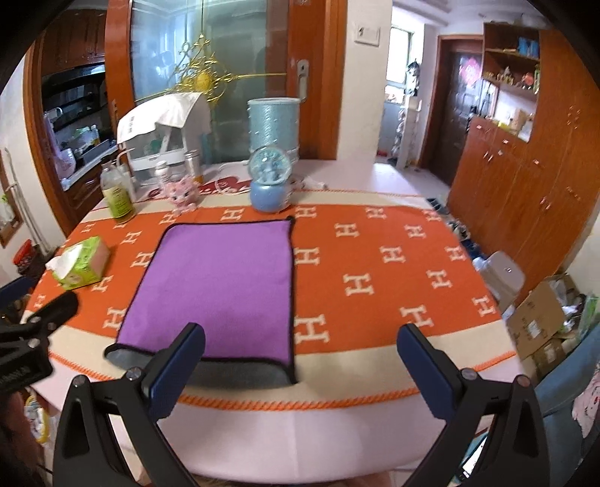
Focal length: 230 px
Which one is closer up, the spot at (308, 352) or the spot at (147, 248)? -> The spot at (308, 352)
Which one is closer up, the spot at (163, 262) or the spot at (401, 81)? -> The spot at (163, 262)
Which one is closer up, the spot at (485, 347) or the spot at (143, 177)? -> The spot at (485, 347)
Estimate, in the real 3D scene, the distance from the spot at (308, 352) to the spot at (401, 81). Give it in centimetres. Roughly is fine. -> Around 394 centimetres
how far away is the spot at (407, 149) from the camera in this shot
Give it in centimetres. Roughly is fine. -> Around 266 centimetres
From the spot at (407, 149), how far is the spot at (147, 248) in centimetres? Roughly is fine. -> Around 322 centimetres
